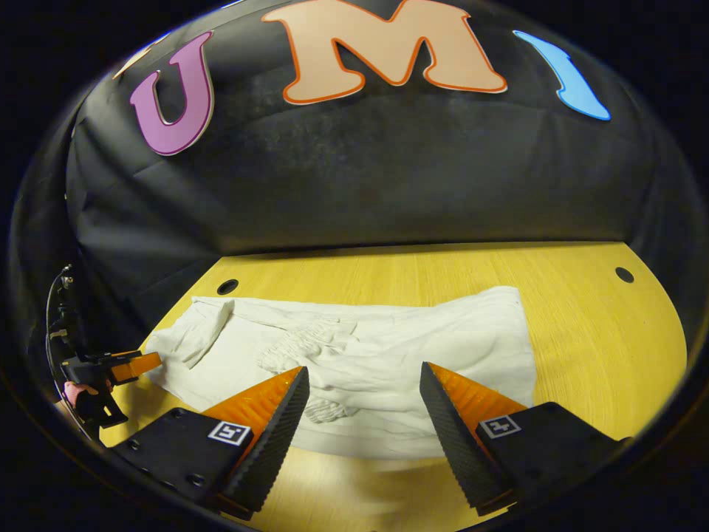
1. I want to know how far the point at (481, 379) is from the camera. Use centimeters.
17.4 centimeters
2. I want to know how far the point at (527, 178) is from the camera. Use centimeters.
30.8 centimeters
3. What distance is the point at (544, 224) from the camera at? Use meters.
0.354 meters
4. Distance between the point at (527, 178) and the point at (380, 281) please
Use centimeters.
34.6 centimeters
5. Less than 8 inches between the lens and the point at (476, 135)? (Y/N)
N
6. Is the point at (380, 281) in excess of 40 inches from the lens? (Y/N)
N
